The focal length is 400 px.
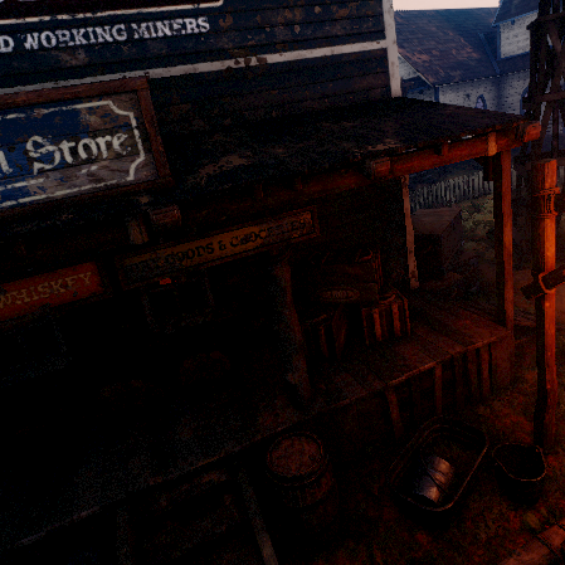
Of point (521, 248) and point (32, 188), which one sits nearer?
point (32, 188)

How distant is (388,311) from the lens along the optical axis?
18.5ft

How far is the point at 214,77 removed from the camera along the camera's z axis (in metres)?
5.07

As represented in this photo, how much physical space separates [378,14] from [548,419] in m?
5.77

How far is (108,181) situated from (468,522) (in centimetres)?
477

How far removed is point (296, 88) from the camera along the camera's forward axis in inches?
217

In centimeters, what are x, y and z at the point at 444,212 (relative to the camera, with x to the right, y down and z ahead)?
(362, -162, 887)

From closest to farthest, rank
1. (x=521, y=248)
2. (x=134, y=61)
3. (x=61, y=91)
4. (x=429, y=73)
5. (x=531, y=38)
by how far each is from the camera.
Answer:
(x=61, y=91) → (x=134, y=61) → (x=531, y=38) → (x=521, y=248) → (x=429, y=73)

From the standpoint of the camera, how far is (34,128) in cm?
295

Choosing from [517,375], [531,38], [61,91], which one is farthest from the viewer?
[531,38]

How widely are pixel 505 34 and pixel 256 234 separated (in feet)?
93.9

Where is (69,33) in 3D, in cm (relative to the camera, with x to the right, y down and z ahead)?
(-246, -289, 442)

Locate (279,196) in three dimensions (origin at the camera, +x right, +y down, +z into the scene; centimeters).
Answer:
(-3, -82, 371)

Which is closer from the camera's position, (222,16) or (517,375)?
(222,16)

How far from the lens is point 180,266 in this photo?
145 inches

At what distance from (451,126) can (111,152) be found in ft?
11.2

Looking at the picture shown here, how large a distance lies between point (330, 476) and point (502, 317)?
328cm

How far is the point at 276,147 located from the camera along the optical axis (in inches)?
165

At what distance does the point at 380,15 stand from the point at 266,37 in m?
1.85

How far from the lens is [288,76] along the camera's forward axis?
5.41 m

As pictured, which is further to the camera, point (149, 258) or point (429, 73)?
point (429, 73)

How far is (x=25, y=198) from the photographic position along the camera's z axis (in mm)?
3064

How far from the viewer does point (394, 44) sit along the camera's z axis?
19.0ft
